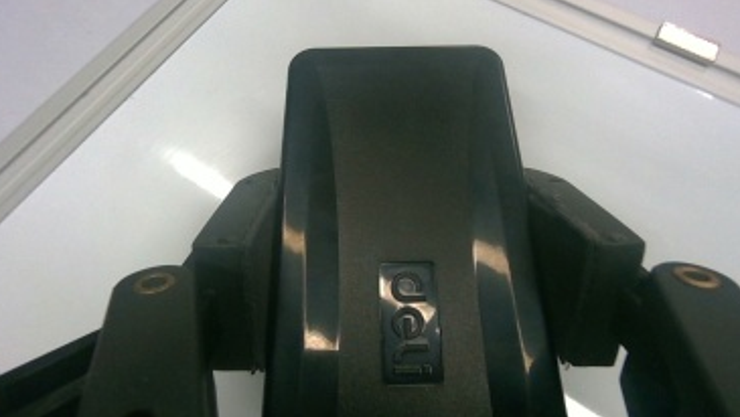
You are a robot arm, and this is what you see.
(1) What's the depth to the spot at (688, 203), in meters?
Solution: 0.125 m
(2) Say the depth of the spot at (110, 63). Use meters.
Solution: 0.142 m
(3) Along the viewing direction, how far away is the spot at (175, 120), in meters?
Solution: 0.129 m
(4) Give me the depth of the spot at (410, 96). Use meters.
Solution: 0.087 m
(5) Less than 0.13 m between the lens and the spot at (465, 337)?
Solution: yes
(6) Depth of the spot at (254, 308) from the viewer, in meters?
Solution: 0.069 m
